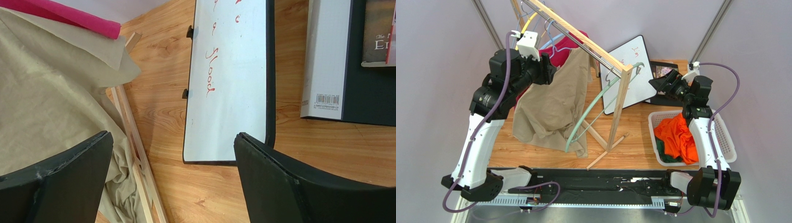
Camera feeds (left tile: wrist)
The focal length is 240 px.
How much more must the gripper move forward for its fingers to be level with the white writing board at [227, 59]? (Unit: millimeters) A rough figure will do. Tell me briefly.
Around 144 millimetres forward.
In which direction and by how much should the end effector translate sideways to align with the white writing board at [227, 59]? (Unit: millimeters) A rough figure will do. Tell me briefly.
Close to 67 millimetres to the right.
